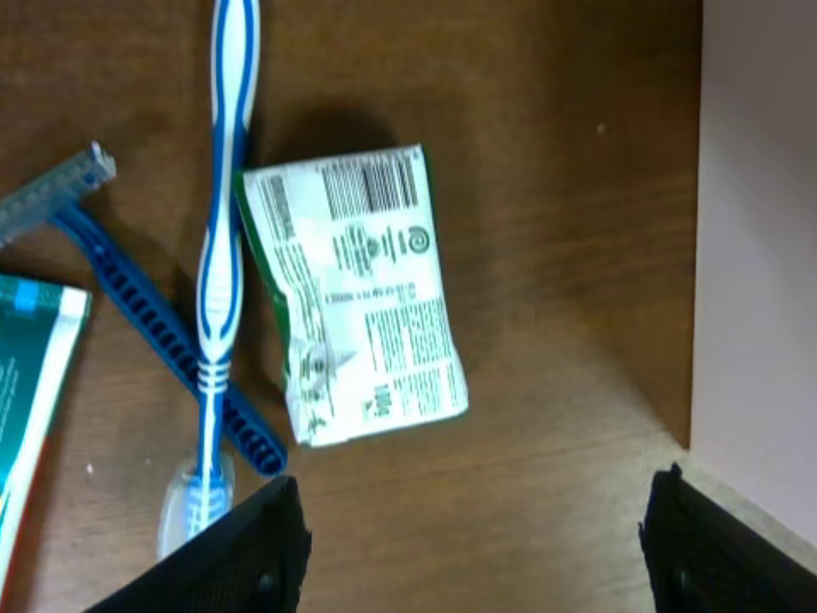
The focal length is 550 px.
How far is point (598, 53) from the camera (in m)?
0.197
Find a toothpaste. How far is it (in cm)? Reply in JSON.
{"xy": [19, 315], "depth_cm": 16.5}
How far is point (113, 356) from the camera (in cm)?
17.9
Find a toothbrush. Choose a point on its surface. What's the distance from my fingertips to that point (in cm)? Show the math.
Where the fingertips would meet: pixel (475, 503), depth ≈ 9.5 cm
Toothbrush: pixel (234, 45), depth ≈ 16.5 cm
Ahead = object depth - fingertip depth = 16.5 - 9.5 = 7.0 cm
Right of the fingertips ≈ -7.4 cm
Down from the fingertips ≈ -11.3 cm
Straight-line distance = √(ahead² + right² + down²) = √(7.0² + (-7.4)² + (-11.3)²) = 15.2 cm
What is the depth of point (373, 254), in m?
0.161
